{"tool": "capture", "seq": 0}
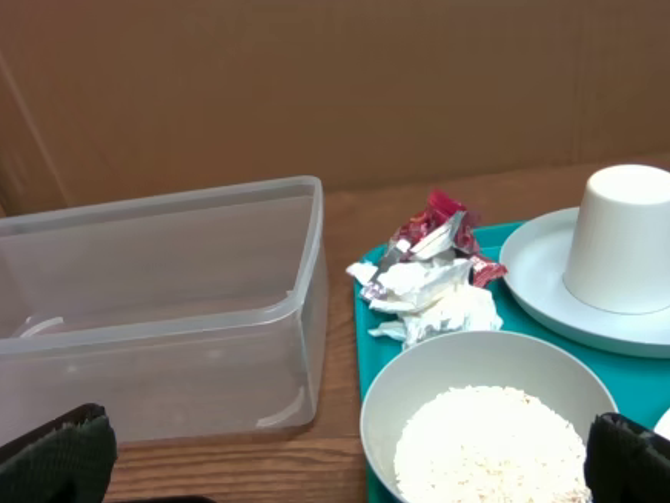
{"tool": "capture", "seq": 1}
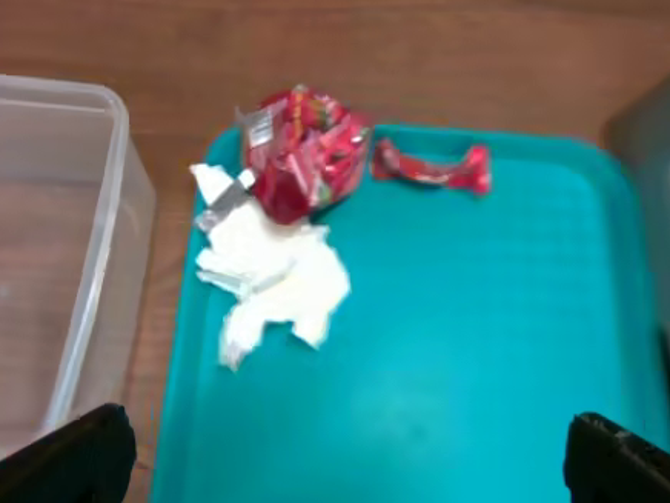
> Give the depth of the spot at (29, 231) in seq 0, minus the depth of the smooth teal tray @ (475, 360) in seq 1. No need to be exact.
12 cm
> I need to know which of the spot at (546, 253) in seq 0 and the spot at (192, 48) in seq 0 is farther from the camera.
the spot at (192, 48) in seq 0
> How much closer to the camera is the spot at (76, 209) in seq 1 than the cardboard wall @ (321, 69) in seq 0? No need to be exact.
22 cm
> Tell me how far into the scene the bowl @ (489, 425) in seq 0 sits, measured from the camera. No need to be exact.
approx. 27 cm
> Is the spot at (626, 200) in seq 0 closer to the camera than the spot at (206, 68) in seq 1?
yes
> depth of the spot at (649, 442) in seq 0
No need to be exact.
approx. 8 cm
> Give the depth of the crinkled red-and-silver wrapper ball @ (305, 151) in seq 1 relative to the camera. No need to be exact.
approx. 31 cm
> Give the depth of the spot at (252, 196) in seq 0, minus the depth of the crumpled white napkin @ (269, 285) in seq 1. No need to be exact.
11 cm
